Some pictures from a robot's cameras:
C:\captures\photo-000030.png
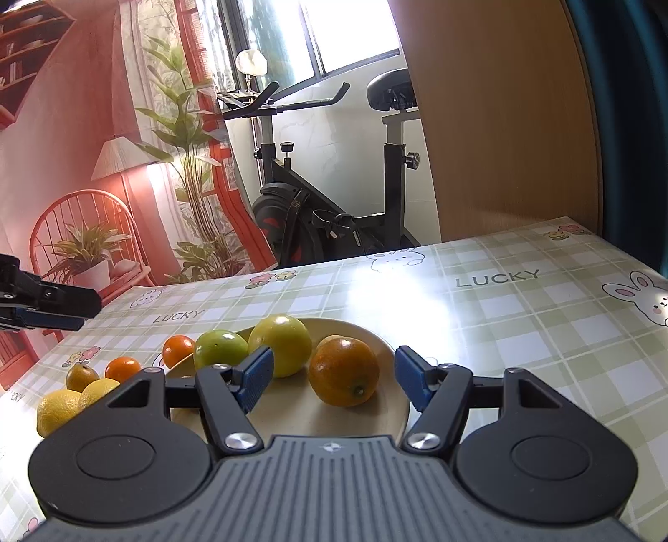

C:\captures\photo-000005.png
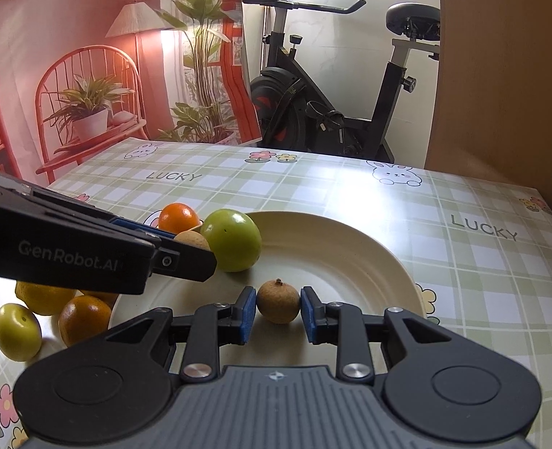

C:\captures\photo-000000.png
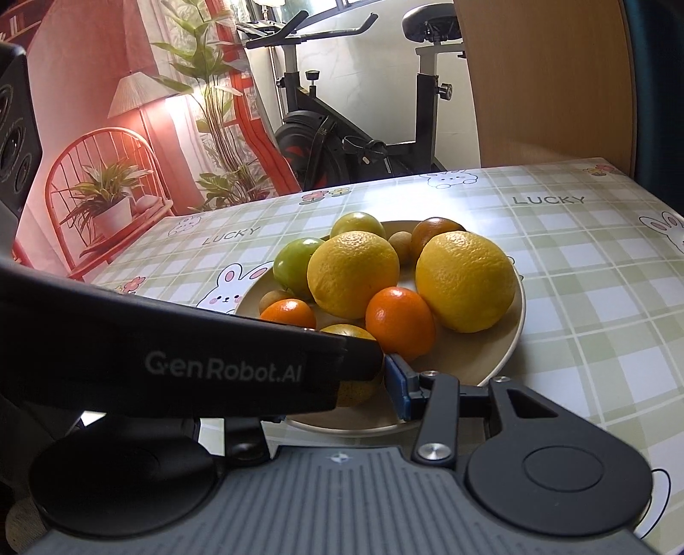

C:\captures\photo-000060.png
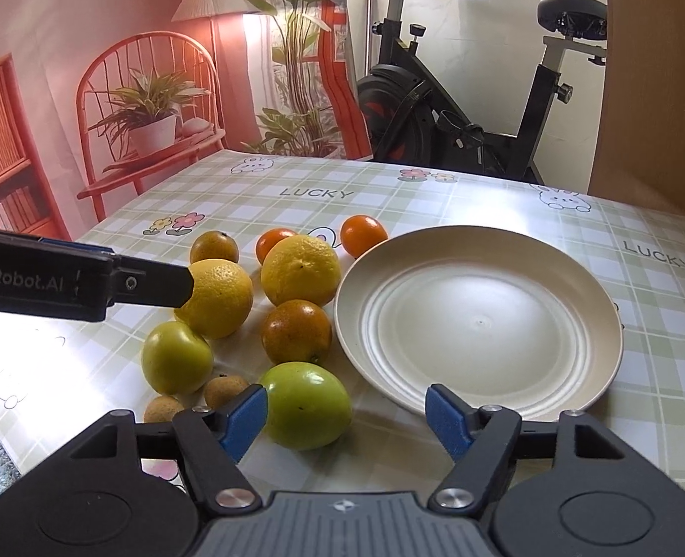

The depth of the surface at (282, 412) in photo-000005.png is 0.04 metres.
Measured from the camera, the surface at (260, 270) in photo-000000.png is 0.32 metres away.
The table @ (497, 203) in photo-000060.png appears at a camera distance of 0.40 metres.
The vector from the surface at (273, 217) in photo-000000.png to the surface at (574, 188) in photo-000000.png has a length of 0.41 metres.
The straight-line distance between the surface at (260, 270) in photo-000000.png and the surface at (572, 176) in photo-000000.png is 0.42 metres.
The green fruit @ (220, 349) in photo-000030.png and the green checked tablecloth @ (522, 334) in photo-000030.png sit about 0.23 metres from each other.
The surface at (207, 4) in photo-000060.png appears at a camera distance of 0.76 metres.
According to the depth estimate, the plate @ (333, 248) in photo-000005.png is 0.20 metres from the camera.
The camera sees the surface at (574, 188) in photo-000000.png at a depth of 0.30 metres.
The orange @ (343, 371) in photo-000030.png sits 0.17 metres from the camera.
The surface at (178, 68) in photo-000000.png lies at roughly 0.81 metres from the camera.
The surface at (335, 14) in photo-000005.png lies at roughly 0.97 metres from the camera.
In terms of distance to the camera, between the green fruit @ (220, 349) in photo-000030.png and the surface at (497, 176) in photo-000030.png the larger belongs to the surface at (497, 176) in photo-000030.png.
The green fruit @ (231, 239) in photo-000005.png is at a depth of 0.18 metres.
